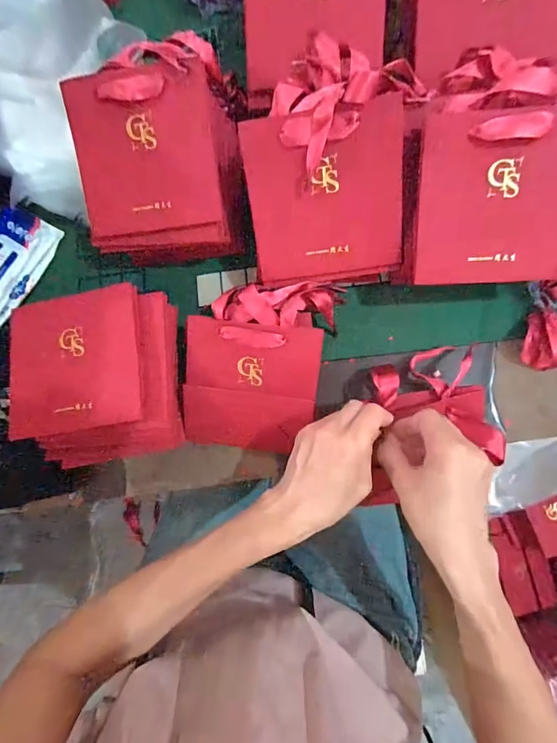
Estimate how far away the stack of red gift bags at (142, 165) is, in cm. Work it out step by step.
Endpoints: (135, 44), (180, 262)
Physical size ≈ 23.3 cm
Size in the image = √((180 − 135)² + (262 − 44)²) = 223 px
Focal length ≈ 370 px
Distance from the camera = focal length × physical size / size in the image = 370 × 23.3 / 223 = 38.7 cm
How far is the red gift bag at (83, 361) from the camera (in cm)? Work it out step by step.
Endpoints: (75, 295), (75, 432)
Physical size ≈ 13.7 cm
Size in the image = 432 − 295 = 137 px
Distance from the camera = focal length × physical size / size in the image = 370 × 13.7 / 137 = 37.0 cm
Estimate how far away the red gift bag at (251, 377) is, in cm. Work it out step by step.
Endpoints: (182, 387), (317, 386)
Physical size ≈ 14.1 cm
Size in the image = √((317 − 182)² + (387 − 386)²) = 135 px
Distance from the camera = focal length × physical size / size in the image = 370 × 14.1 / 135 = 38.6 cm
